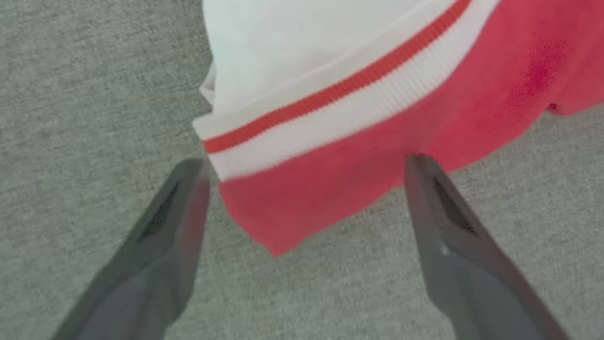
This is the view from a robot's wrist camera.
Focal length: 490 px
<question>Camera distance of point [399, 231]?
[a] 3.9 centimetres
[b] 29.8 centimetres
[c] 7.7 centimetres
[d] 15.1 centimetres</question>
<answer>d</answer>
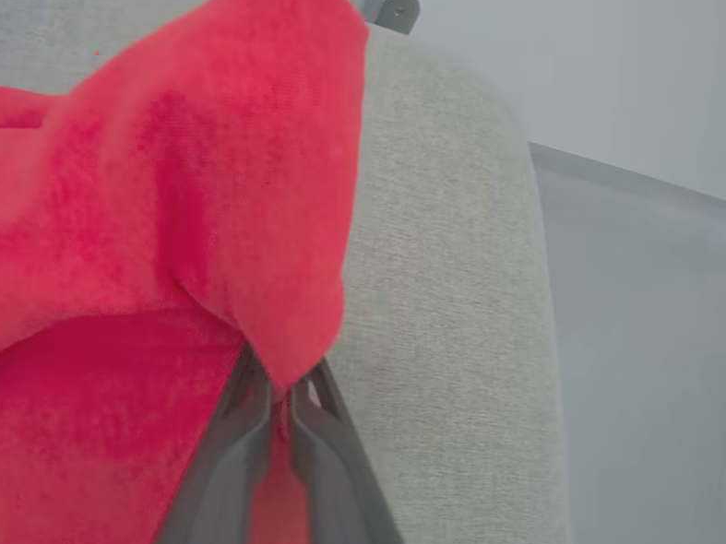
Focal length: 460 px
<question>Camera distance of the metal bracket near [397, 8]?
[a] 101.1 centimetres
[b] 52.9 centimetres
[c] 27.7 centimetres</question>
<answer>b</answer>
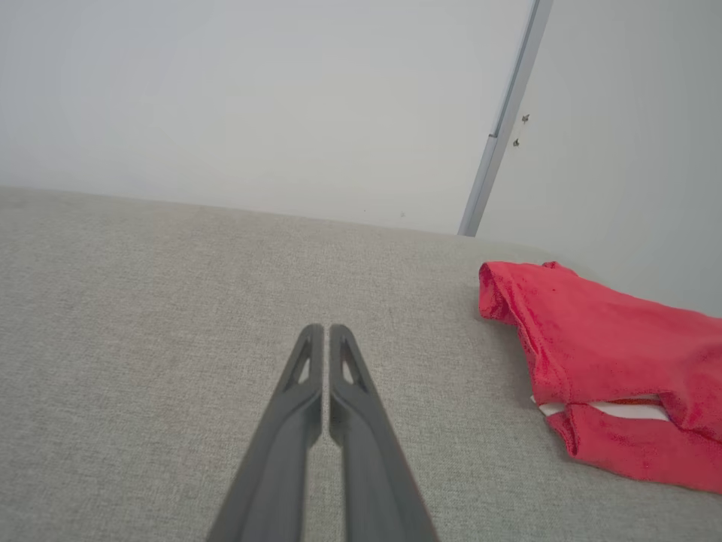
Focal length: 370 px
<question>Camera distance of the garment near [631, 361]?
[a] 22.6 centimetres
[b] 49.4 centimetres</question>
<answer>a</answer>
